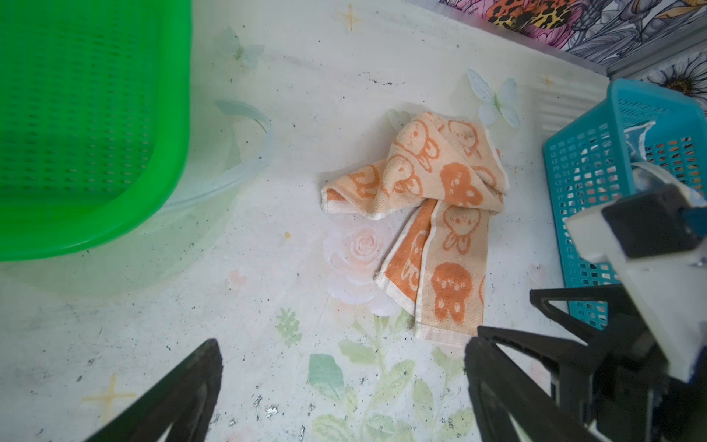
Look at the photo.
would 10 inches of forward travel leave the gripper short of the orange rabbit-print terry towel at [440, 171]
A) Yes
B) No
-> B
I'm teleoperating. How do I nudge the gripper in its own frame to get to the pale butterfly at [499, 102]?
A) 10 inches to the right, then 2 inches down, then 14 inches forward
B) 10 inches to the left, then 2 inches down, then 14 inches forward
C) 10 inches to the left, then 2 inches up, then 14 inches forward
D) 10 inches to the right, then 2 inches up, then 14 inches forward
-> D
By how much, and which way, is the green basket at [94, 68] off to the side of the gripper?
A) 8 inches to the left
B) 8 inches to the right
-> A
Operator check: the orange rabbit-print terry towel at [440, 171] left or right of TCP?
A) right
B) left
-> A
